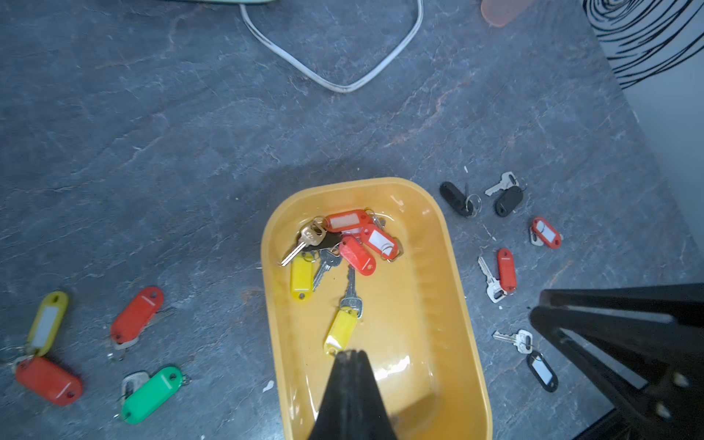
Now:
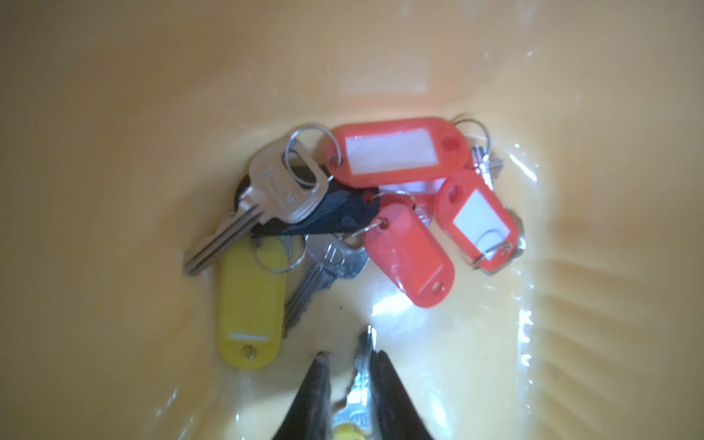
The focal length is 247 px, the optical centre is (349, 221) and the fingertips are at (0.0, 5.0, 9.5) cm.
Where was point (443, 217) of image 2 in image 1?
[364, 239]
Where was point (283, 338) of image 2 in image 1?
[313, 291]
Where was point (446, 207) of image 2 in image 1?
[364, 236]
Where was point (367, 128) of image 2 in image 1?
[336, 215]
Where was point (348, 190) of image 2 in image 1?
[332, 233]
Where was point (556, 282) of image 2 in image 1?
[417, 261]
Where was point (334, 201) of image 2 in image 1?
[328, 238]
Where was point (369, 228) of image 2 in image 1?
[338, 244]
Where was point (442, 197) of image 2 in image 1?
[362, 233]
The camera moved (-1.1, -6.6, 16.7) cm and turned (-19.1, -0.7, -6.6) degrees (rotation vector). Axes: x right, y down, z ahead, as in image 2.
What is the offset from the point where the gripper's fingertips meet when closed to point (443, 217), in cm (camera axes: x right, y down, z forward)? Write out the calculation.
Match in image 1: (364, 239)
Lens distortion: small
Without the rotation = (364, 239) rotated by (19.1, 0.7, 6.6) degrees = (370, 157)
Shift in x = 370 - 443 = -73 px
Pixels from centre = 370 - 349 = 21 px
Depth = (focal length · move right - pixels from centre · move ahead) / shift = (247 · (-1.1) - 21 · 16.7) / (-73) = (-271.7 - 350.7) / (-73) = -622.4 / (-73) = 8.5 cm
Right of the camera = (x - centre x) · depth / focal length = (443 - 349) · 8.5 / 247 = 3.2 cm
Down from the camera = (y - centre y) · depth / focal length = (217 - 221) · 8.5 / 247 = -0.1 cm
Offset = (right, down, depth) - fingertips = (3.2, -0.1, 8.5) - (0.0, 5.0, 9.5) = (3.2, -5.1, -1.0) cm
Between the fingers? no
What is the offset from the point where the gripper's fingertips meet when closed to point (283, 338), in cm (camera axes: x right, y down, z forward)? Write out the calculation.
Match in image 1: (313, 291)
Lens distortion: small
Without the rotation = (313, 291) rotated by (19.1, 0.7, 6.6) degrees = (314, 203)
Shift in y = 203 - 338 = -135 px
Pixels from centre = 203 - 221 = -18 px
Depth = (focal length · move down - pixels from centre · move ahead) / shift = (247 · (-6.6) - (-18) · 16.7) / (-135) = (-1630.2 - (-300.6)) / (-135) = -1329.6 / (-135) = 9.8 cm
Right of the camera ≈ -2.6 cm
Down from the camera ≈ 4.4 cm
Offset = (right, down, depth) - fingertips = (-2.6, 4.4, 9.8) - (0.0, 5.0, 9.5) = (-2.6, -0.6, 0.3) cm
Between the fingers? maybe
